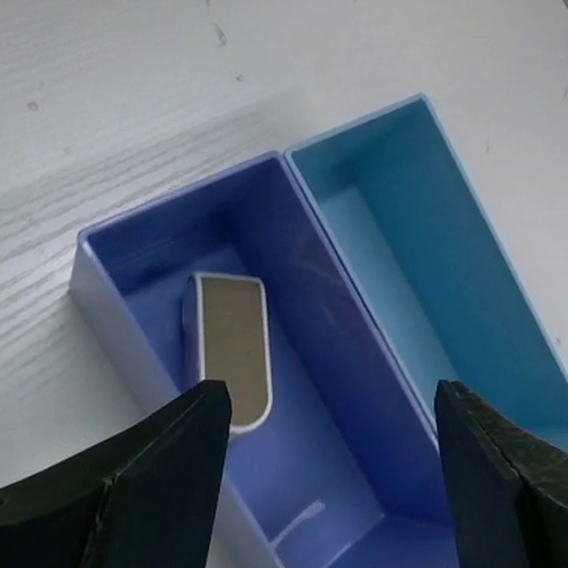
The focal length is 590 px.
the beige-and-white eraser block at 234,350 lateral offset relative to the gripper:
Left 3.8 centimetres.
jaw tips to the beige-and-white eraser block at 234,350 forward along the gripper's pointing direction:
4.9 centimetres.
